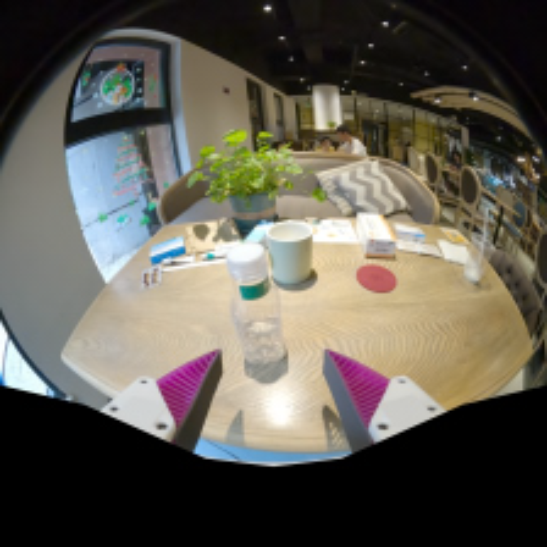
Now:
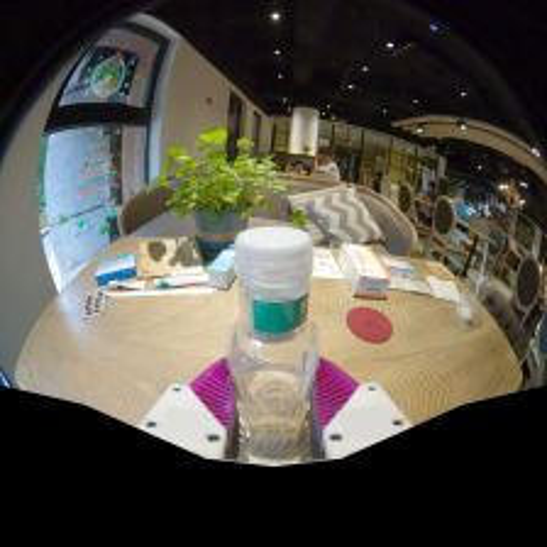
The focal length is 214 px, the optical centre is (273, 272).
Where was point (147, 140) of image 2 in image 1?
[173, 135]
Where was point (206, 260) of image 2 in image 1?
[243, 234]
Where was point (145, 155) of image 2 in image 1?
[173, 149]
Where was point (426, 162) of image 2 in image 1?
[450, 132]
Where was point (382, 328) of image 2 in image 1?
[386, 281]
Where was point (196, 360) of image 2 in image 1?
hidden
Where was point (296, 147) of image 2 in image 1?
[322, 124]
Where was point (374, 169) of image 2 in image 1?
[403, 140]
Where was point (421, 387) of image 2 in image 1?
[417, 331]
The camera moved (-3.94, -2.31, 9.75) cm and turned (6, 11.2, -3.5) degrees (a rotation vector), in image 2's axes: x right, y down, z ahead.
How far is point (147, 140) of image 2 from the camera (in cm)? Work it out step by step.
Match in image 1: (173, 135)
Lens distortion: too large to triangulate
Estimated depth: about 126.7 cm
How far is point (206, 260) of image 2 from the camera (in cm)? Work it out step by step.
Match in image 1: (243, 234)
Lens distortion: small
Corrected for the turn = (243, 234) rotated by (-6, -11.2, 3.5) degrees = (201, 252)
Parallax in y = 252 - 260 = -8 px, too small to triangulate
Estimated depth: about 47.2 cm
